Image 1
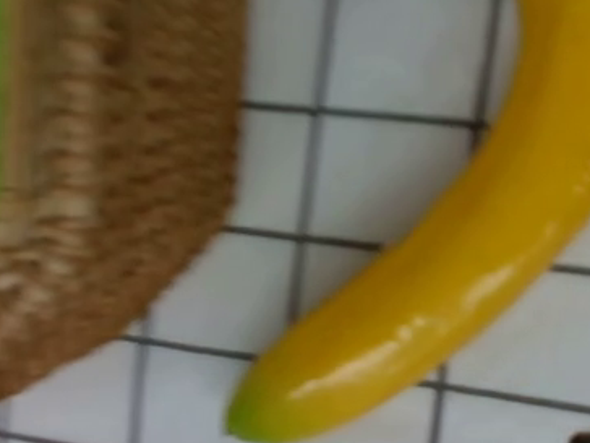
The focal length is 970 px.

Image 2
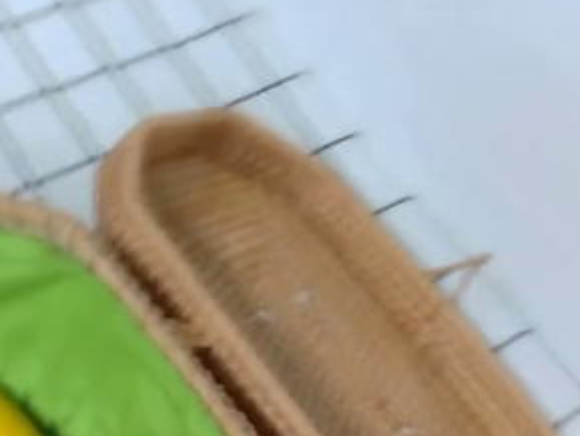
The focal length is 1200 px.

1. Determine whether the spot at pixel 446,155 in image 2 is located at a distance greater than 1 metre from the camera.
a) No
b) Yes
a
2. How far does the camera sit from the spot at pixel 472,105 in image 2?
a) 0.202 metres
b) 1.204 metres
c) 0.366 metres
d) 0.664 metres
d
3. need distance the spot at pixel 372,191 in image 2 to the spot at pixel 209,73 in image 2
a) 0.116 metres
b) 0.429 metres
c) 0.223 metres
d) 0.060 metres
a
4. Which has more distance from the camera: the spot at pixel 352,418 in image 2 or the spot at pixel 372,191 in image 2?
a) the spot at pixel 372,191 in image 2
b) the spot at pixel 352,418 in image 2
a
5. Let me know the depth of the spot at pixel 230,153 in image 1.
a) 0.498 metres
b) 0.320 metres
b
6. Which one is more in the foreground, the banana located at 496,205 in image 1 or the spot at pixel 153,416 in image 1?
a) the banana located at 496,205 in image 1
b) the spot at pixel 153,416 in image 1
a
